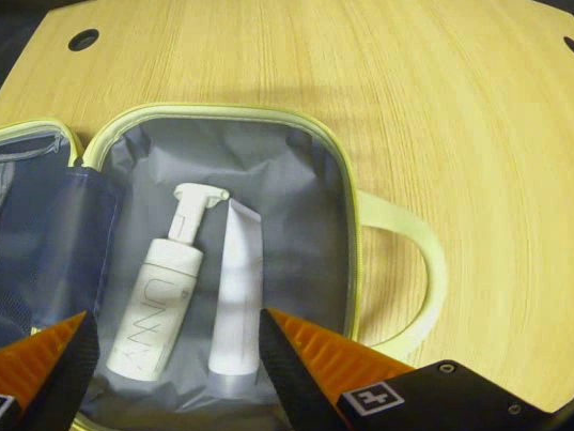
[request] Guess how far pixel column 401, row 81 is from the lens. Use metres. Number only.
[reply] 0.364
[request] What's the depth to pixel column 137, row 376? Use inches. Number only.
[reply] 8.5
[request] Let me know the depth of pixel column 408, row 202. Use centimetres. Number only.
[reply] 32.1
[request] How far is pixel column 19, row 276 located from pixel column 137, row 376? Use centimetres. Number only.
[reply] 16.2
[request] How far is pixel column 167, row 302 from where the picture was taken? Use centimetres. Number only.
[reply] 23.6
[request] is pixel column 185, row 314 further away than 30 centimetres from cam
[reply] no
